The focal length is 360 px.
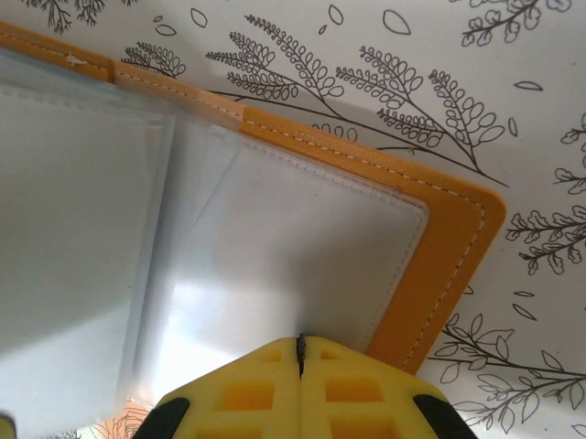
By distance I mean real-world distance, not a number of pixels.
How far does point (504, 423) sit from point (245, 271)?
7.5cm

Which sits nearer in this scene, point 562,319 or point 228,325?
point 562,319

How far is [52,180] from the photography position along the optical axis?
6.9cm

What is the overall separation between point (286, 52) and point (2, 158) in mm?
60

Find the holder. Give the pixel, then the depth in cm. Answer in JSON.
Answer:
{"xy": [276, 248], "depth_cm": 8.9}

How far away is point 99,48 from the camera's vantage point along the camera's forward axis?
99 millimetres

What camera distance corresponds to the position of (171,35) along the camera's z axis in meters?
0.091

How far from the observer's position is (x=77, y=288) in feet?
0.271

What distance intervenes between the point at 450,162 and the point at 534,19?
30 millimetres

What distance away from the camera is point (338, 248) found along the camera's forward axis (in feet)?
0.278

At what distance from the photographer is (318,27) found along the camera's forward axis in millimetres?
80

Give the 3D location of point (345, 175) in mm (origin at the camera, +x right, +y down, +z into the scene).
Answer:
(11, -10, 80)

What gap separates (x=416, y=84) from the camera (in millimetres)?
76

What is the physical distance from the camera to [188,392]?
66 mm

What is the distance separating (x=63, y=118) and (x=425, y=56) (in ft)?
0.239

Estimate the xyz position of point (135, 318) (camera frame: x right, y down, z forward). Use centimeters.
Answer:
(-4.7, 2.9, 10.3)

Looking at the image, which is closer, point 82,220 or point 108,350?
point 82,220
